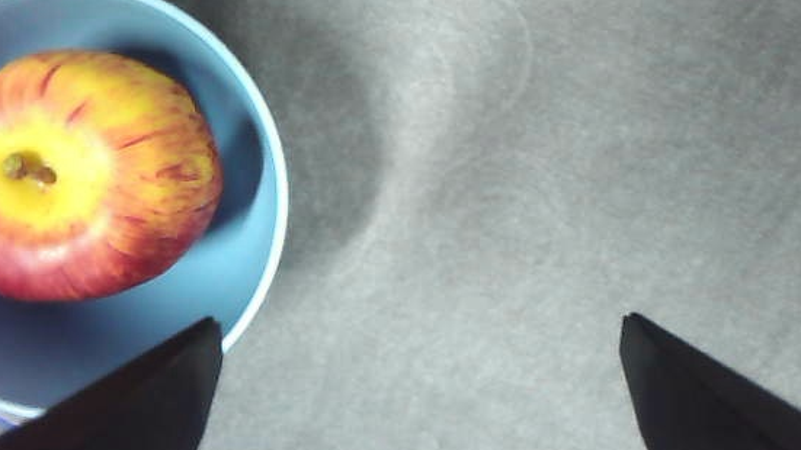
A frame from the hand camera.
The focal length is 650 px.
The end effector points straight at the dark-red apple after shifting nine centimetres left and one centimetre up.
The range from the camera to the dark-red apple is seventeen centimetres.
